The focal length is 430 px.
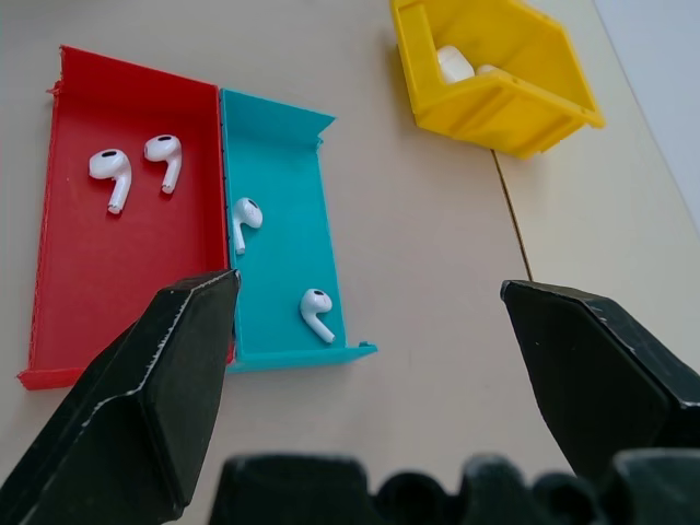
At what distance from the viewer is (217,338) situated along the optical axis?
0.281ft

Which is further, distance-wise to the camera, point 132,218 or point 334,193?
point 334,193

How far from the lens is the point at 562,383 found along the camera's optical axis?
79 mm

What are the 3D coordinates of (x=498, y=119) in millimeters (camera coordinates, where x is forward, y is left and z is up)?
(343, -123, 112)

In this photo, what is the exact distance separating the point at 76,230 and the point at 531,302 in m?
0.196

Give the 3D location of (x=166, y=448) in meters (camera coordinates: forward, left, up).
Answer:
(0.062, 0.026, -0.027)

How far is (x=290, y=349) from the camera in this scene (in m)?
0.227

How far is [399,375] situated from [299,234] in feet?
0.341

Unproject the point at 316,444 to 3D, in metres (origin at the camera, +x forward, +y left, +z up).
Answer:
(0.217, 0.014, -0.094)

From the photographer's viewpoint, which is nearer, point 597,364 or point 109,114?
point 597,364

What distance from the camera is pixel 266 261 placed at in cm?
24.0

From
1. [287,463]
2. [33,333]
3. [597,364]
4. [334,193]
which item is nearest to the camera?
[287,463]

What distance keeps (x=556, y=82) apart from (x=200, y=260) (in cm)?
35.6

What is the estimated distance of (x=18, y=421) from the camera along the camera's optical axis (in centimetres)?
16.5

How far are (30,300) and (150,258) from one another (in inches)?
2.01

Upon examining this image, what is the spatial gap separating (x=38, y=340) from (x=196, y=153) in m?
0.121

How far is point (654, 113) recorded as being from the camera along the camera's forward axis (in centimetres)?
60.5

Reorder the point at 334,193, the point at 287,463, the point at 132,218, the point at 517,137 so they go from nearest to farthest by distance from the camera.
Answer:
the point at 287,463
the point at 132,218
the point at 334,193
the point at 517,137

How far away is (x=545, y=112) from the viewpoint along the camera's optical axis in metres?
0.341

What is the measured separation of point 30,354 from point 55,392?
1.8 centimetres

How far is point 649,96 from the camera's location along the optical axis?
2.009 feet

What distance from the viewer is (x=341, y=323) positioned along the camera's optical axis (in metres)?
0.249

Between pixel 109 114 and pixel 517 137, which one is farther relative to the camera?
pixel 517 137
